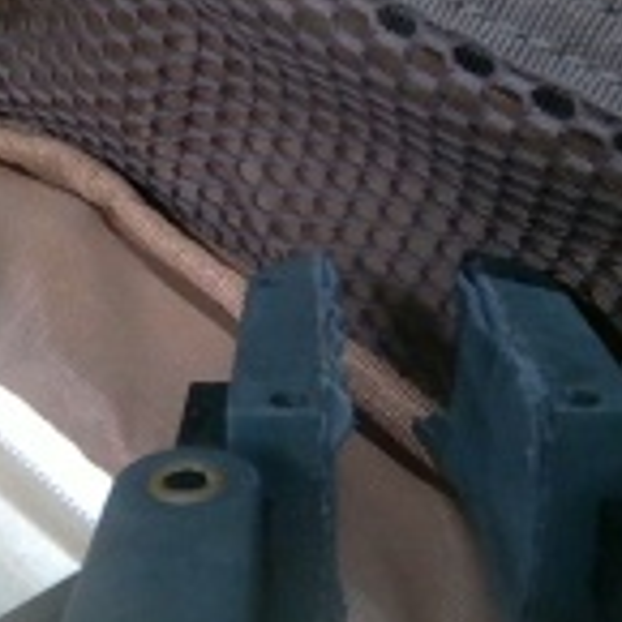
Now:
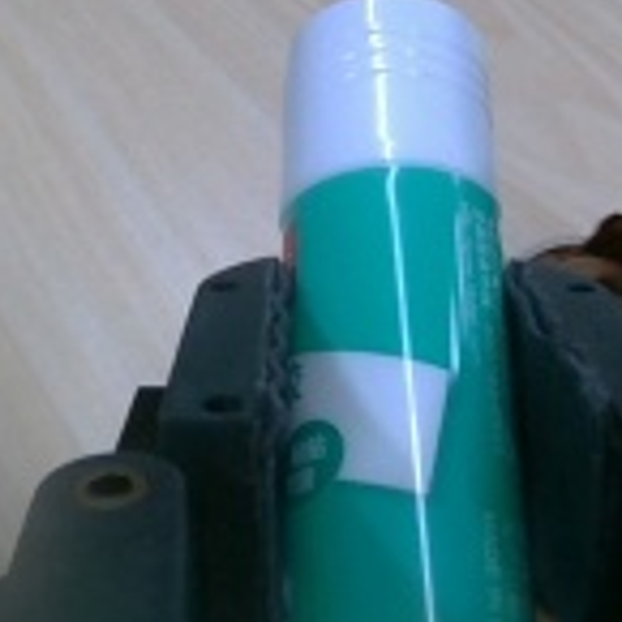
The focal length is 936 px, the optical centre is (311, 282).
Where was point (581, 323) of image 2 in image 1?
on the gripper
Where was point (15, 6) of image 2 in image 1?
out of view
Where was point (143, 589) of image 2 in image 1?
on the gripper
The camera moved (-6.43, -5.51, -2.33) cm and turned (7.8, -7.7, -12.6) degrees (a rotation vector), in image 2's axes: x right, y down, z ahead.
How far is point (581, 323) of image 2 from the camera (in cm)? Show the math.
In image 1: it moves with the camera, so can't triangulate
Depth ~ 8.6 cm
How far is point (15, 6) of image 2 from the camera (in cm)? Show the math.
In image 1: out of view, so can't triangulate
Depth ~ 27.8 cm
